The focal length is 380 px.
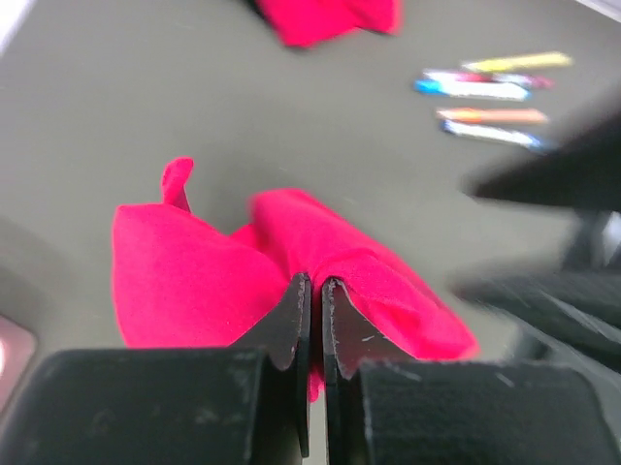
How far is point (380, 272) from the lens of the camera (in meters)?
0.15

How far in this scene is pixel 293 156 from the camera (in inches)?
17.48

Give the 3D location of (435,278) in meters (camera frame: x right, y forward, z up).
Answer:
(0.138, 0.436, -0.052)

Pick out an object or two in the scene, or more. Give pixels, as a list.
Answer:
- shirt [194, 280]

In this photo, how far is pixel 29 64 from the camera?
17.84 inches

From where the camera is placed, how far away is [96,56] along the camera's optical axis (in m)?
0.45

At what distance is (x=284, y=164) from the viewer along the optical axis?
444 millimetres

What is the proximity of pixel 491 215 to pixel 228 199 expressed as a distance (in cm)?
30.7

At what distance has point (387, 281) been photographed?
15.2cm

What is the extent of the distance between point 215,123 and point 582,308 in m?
0.41

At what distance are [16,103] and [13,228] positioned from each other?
151mm

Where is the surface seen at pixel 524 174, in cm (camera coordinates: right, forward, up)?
(10.3, 18.5, 2.9)

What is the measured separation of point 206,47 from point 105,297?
1.047 ft

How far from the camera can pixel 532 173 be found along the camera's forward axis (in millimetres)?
183

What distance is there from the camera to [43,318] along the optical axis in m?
0.43
